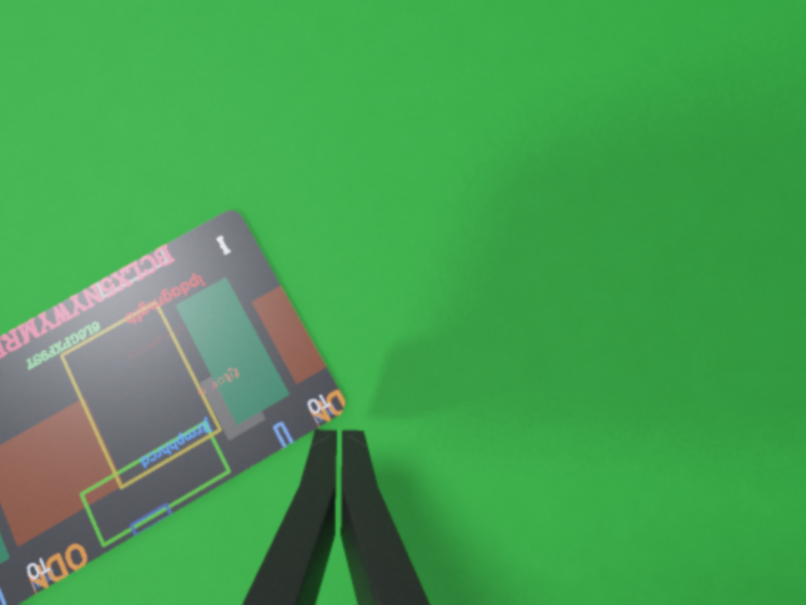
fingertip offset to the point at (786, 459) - Right by 9.2 cm, down by 0.7 cm and forward by 1.0 cm
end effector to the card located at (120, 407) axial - 2.0 cm
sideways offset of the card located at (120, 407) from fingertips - Left by 4.8 cm
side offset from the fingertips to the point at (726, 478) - Right by 7.9 cm
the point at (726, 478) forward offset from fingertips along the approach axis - 0.8 cm
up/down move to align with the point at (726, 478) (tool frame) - Down by 1.1 cm
